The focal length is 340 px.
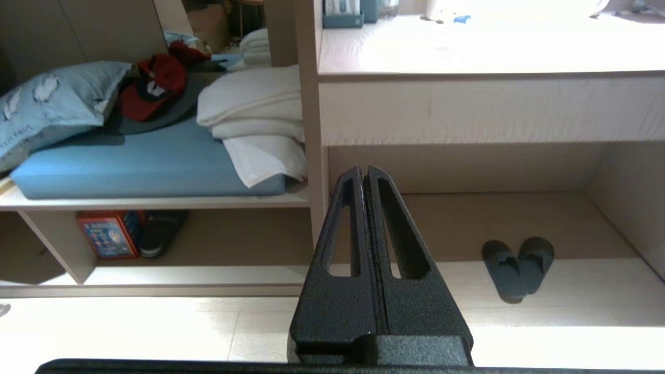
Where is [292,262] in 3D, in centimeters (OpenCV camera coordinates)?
(-14.8, 24.9, 116.0)

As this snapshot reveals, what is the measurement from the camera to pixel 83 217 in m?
1.082

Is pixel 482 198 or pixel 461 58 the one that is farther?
pixel 482 198

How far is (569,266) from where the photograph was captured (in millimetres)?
1206

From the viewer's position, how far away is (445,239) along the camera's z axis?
1.319m

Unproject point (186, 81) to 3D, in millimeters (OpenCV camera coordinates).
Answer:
(-462, -334, 1047)

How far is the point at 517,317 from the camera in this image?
1.066 m

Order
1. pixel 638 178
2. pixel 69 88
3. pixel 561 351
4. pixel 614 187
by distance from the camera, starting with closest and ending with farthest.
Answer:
1. pixel 69 88
2. pixel 561 351
3. pixel 638 178
4. pixel 614 187

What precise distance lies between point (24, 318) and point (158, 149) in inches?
31.00

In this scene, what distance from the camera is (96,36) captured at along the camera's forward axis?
41.66 inches

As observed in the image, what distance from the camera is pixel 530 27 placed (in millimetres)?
911

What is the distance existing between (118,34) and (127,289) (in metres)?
0.824

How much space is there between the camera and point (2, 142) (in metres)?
0.890

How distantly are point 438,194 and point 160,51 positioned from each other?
1.204 meters

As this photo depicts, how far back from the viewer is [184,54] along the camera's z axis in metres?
1.151

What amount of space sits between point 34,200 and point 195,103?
1.661ft

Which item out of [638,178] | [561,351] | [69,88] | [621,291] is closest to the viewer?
[69,88]

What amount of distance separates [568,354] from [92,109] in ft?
4.855

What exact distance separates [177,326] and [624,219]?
1.661m

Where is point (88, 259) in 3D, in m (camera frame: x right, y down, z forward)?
(-0.845, 0.242, 1.145)

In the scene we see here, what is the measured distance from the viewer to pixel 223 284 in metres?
1.102

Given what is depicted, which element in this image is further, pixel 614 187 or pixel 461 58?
pixel 614 187

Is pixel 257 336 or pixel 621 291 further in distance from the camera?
pixel 621 291
